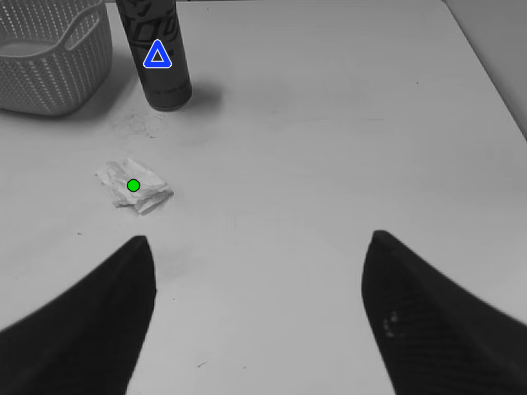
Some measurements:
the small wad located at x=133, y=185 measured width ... 4.4cm
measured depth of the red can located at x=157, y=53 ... 40.2cm
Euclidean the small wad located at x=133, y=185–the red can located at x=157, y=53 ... 13.3cm
